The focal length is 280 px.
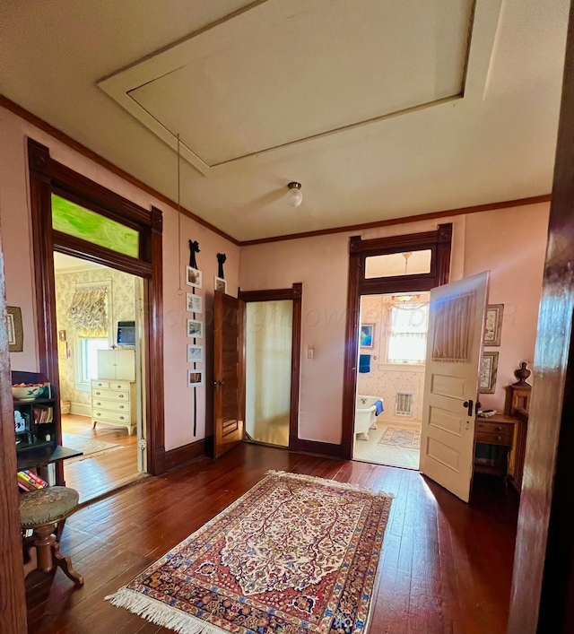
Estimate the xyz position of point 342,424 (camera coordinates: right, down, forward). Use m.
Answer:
(0.69, 1.35, 3.58)

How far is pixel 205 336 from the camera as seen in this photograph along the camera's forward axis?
3695 mm

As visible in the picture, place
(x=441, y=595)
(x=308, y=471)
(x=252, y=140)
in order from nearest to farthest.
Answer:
(x=441, y=595), (x=252, y=140), (x=308, y=471)

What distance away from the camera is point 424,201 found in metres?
3.00

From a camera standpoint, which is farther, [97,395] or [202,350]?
[97,395]

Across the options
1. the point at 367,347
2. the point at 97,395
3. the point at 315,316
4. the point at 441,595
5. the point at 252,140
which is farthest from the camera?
the point at 367,347

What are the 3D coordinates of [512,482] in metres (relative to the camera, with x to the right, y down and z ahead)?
(2.19, 1.61, 2.76)

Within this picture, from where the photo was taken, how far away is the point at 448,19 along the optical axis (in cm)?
130

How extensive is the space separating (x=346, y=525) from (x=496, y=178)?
321 cm

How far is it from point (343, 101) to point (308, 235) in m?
2.14

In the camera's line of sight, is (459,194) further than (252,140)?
Yes

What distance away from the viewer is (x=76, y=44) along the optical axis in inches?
57.2

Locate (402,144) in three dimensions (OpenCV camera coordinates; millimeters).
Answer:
(864, -1291, 2135)

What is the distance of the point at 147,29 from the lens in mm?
1378

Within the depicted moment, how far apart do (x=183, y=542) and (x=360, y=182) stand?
10.6 ft

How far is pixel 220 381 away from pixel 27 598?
2161mm

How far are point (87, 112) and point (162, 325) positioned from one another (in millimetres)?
1837

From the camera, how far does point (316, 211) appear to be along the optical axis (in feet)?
10.7

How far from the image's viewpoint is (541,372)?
427mm

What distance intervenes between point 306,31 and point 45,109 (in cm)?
177

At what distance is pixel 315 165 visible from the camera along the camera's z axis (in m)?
2.42

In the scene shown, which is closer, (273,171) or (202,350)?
(273,171)

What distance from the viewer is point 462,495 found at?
2.58 metres
